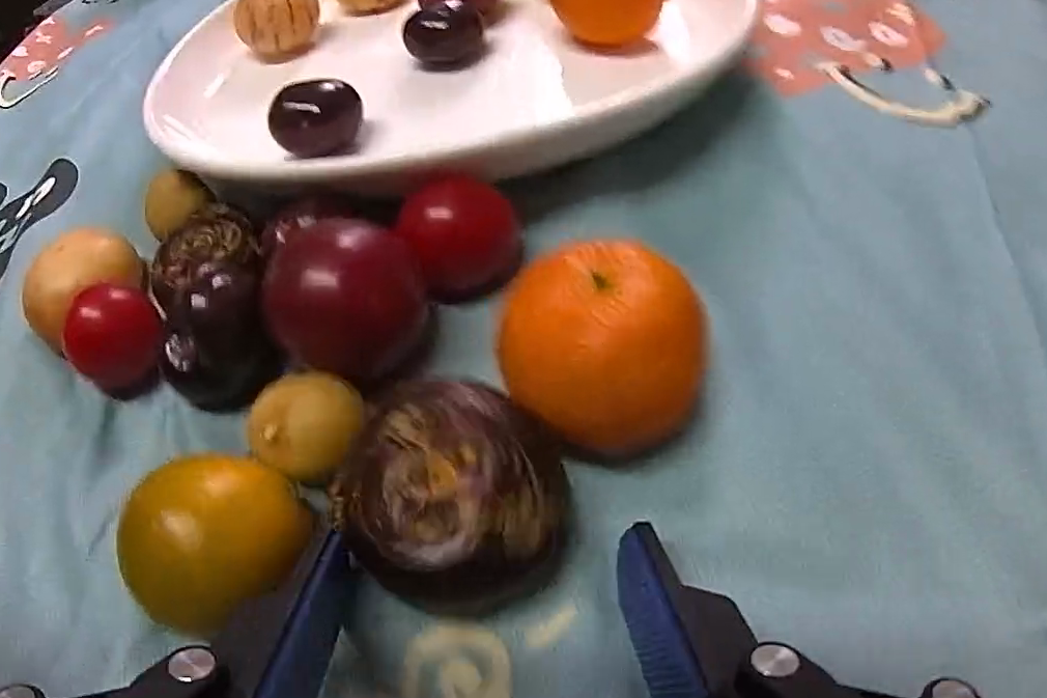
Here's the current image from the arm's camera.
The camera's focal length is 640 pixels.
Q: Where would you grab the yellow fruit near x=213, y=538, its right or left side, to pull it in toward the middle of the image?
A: right
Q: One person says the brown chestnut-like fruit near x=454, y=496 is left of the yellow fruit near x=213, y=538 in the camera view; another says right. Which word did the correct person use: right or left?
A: right
